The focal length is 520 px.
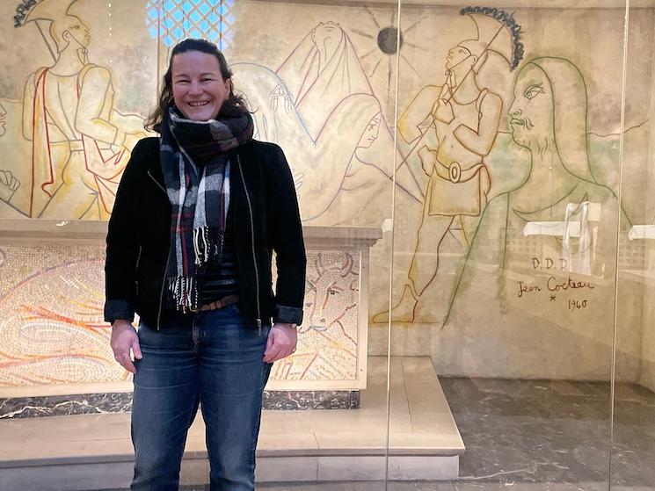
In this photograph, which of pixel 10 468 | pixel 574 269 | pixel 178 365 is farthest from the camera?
pixel 574 269

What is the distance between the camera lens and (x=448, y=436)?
79.0 inches

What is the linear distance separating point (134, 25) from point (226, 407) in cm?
166

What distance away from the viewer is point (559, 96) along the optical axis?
6.97 ft

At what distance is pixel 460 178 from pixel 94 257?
1.49m

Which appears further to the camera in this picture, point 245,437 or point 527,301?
point 527,301

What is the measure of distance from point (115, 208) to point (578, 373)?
75.4 inches

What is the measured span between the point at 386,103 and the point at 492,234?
0.69 meters

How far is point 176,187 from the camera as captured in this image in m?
1.15

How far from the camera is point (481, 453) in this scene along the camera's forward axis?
2.07 meters

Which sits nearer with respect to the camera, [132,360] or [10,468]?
[132,360]

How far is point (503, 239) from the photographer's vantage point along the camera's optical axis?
215 centimetres

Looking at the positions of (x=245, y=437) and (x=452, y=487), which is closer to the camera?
(x=245, y=437)

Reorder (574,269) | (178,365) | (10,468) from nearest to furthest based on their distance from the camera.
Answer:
(178,365) < (10,468) < (574,269)

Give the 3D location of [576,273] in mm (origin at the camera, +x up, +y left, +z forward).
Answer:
(-116, -1023, 2150)

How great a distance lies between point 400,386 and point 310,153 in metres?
1.02

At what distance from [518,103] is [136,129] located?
1580 mm

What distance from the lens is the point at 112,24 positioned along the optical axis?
2.11 meters

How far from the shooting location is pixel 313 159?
7.00 ft

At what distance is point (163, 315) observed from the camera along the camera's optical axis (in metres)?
1.14

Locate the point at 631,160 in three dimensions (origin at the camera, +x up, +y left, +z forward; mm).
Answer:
(345, -1231, 2117)

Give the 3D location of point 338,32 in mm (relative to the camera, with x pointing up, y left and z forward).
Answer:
(871, -47, 2143)

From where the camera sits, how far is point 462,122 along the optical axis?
214cm
